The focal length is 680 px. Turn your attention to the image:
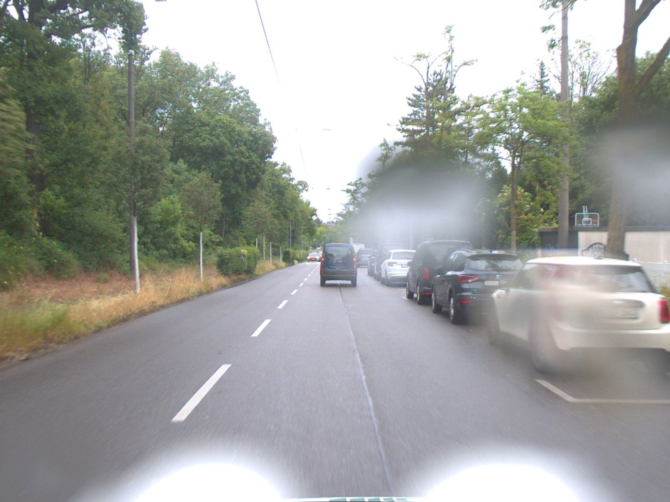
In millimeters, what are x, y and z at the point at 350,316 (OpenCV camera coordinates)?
(351, 1438, 15465)

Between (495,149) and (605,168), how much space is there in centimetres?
1620

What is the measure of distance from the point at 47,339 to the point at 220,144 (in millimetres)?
52869

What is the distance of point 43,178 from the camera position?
110 feet

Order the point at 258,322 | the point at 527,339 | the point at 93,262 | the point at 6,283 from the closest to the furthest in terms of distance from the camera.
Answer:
the point at 527,339 → the point at 258,322 → the point at 6,283 → the point at 93,262

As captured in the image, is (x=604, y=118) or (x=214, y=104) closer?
(x=604, y=118)

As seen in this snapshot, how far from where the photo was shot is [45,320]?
40.1 feet

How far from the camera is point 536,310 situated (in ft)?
29.3

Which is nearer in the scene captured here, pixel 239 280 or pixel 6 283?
pixel 6 283

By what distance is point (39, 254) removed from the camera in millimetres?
27852

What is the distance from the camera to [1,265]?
73.7ft

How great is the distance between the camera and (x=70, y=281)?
28.9 metres

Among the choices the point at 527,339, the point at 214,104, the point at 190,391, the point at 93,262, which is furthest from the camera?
the point at 214,104

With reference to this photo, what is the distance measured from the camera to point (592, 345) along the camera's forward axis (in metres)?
8.20

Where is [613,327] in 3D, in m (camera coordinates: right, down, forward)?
(3.42, 0.90, 8.23)

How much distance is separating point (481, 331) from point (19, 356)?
26.4ft

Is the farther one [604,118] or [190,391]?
[604,118]

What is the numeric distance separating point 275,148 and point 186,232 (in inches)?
1146

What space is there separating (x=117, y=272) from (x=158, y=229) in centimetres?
1452

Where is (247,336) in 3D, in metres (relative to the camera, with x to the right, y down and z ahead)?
(-1.53, 1.44, 11.93)

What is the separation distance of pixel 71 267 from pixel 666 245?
78.9 ft

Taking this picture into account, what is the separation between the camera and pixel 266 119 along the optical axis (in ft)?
249

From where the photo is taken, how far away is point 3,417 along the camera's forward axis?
649 centimetres
